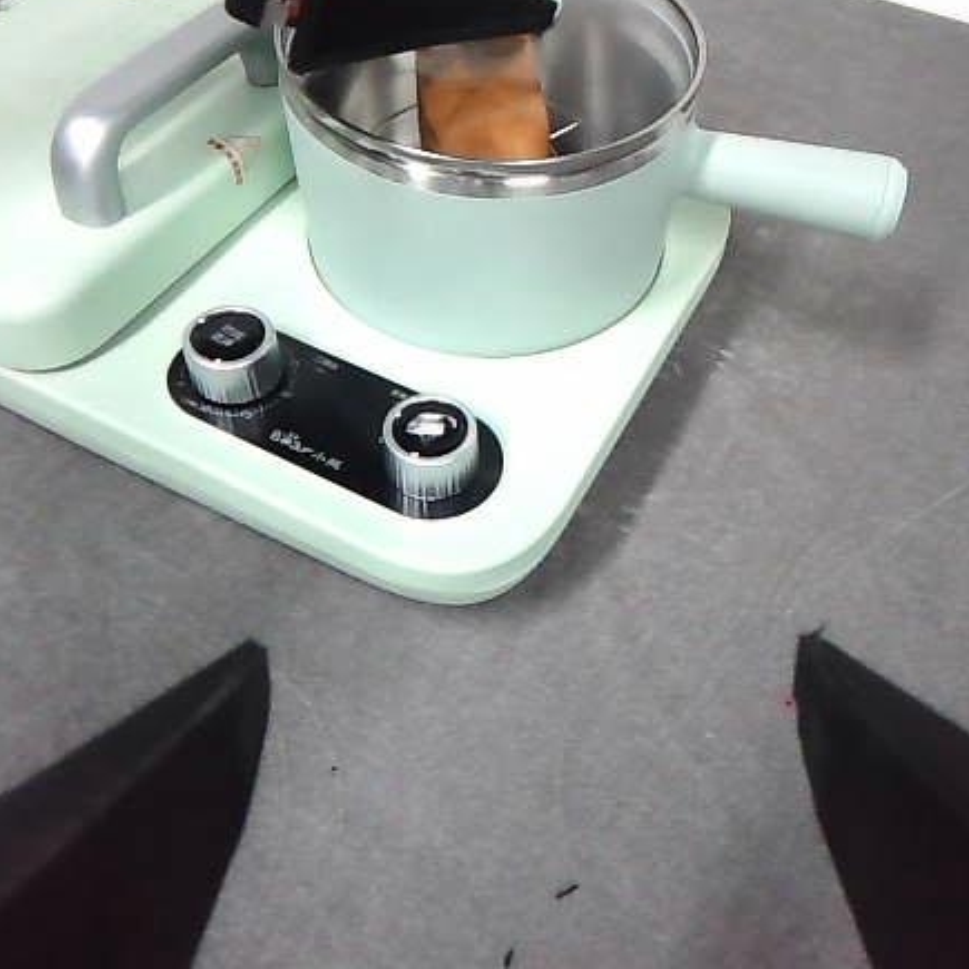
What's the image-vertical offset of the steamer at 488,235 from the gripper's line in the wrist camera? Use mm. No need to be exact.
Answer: up 10 millimeters
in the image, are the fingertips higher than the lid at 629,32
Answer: no
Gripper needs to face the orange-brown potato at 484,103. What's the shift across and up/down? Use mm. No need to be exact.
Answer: left 16 millimeters, up 51 millimeters
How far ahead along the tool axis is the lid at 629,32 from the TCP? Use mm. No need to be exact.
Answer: around 332 millimeters
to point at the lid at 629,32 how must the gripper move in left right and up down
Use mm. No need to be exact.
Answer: right 41 millimeters, up 75 millimeters
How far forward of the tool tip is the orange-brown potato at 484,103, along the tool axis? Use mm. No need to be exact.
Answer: around 280 millimeters
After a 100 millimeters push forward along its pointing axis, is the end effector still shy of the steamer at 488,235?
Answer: yes
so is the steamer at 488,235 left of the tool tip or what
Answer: yes
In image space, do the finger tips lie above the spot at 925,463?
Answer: no
